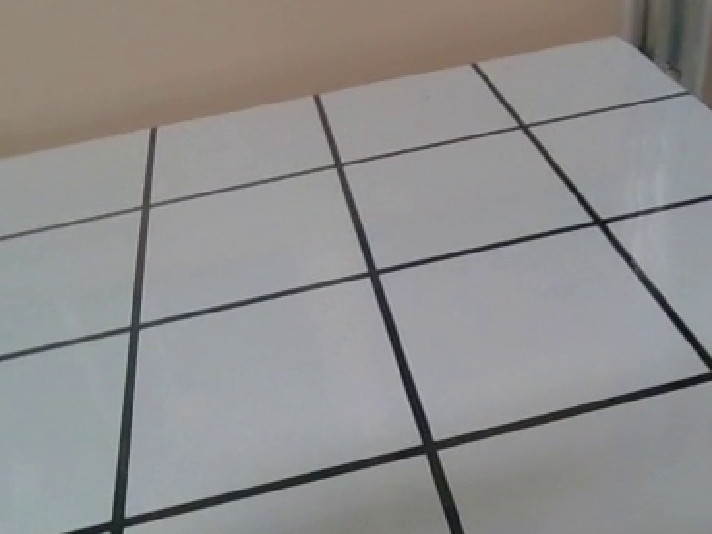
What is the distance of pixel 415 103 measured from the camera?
0.45 metres

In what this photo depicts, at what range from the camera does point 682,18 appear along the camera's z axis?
1.584 ft

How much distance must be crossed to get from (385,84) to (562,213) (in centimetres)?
18.3

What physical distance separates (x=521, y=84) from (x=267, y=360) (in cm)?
25.3

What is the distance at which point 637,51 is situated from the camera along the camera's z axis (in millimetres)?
468

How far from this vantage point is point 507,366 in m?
0.26

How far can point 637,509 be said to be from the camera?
207mm

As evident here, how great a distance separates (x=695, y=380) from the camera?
244 mm

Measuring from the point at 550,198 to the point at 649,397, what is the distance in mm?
130

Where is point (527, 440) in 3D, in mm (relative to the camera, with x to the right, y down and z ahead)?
(54, 55, 234)

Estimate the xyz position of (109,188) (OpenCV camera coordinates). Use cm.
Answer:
(-13.0, -4.1, 42.3)

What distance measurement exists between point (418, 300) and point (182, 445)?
105 millimetres

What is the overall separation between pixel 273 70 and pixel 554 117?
0.588 feet

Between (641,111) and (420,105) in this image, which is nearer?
(641,111)

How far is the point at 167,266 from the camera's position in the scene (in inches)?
13.82

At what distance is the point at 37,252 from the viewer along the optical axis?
1.242 feet

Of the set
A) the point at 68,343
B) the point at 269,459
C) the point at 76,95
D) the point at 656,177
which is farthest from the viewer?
the point at 76,95

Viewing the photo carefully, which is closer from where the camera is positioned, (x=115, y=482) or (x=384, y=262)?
(x=115, y=482)

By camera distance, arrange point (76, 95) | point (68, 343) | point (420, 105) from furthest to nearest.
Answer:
point (76, 95) → point (420, 105) → point (68, 343)

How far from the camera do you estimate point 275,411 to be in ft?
0.87

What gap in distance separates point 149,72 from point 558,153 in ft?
0.82

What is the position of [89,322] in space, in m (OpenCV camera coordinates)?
(-0.110, 0.023, 0.325)
